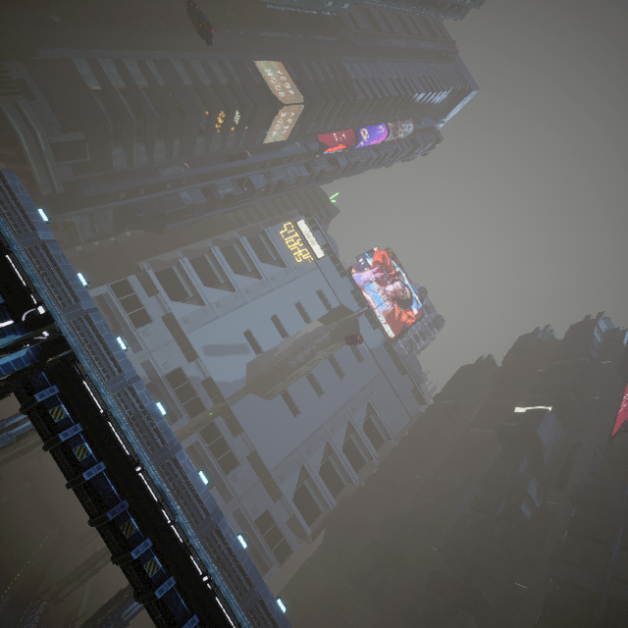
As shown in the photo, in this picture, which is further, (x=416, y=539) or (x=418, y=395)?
(x=418, y=395)

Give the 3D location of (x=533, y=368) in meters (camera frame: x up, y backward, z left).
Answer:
(-12.40, -71.50, -49.94)

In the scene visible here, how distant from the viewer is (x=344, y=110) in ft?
207

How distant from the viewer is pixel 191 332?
166 feet

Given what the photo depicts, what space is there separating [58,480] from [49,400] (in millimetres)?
55577

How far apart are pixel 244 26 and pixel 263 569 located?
8182 centimetres

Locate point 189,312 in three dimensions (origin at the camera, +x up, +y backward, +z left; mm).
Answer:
(241, -51406, 20322)

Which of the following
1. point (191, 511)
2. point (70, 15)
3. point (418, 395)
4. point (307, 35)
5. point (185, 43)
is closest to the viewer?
point (191, 511)

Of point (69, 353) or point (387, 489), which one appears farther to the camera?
point (387, 489)

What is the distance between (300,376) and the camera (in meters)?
59.2

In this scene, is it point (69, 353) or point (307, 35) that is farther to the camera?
point (307, 35)

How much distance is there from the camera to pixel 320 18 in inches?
2255

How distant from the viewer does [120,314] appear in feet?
153

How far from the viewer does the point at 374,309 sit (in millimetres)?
70625

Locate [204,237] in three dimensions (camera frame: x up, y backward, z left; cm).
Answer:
(1741, -7188, 2504)

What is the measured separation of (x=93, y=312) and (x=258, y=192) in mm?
44559

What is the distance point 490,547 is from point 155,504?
43.5 m

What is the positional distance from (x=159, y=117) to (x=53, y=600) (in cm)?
5312

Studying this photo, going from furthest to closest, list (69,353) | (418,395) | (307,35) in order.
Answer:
(418,395), (307,35), (69,353)

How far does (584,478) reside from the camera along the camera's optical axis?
1665 inches

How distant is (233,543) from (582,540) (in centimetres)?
3635

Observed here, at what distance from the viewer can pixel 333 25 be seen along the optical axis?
60125mm

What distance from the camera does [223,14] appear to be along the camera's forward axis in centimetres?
4550
